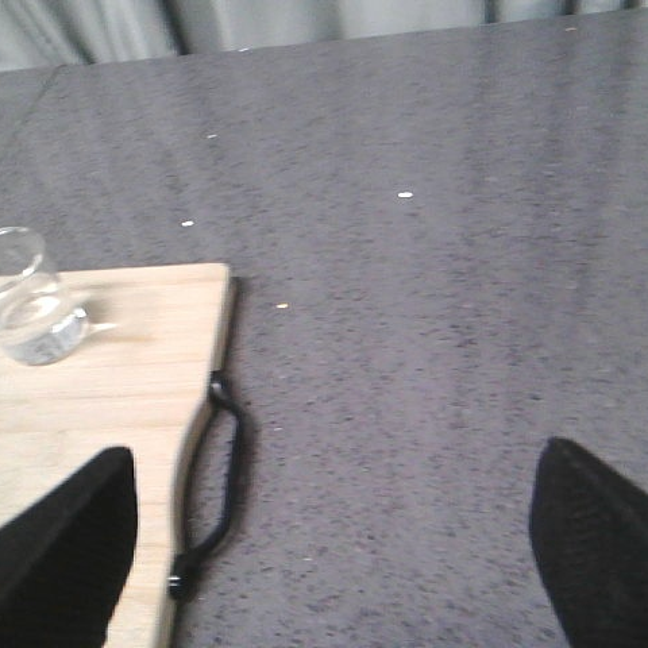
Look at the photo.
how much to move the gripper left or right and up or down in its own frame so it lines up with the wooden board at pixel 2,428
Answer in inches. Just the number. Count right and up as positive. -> -6.7, -4.1
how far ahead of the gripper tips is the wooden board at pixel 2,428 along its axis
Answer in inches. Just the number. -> 7.8
